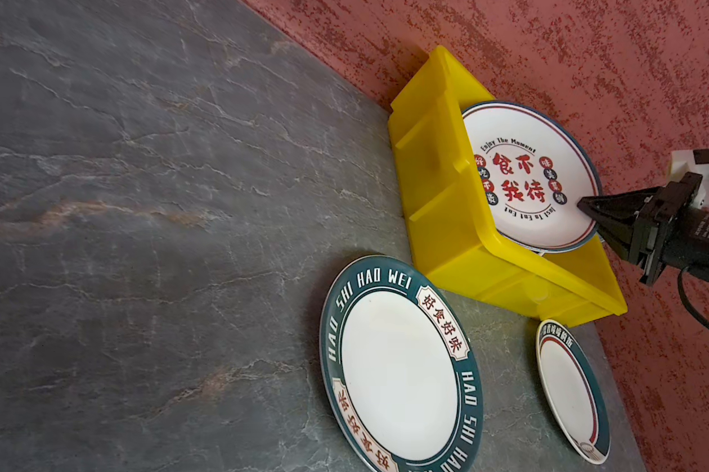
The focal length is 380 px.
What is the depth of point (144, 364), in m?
0.199
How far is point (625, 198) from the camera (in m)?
0.411
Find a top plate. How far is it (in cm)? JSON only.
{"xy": [535, 168], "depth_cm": 46.5}
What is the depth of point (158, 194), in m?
0.241
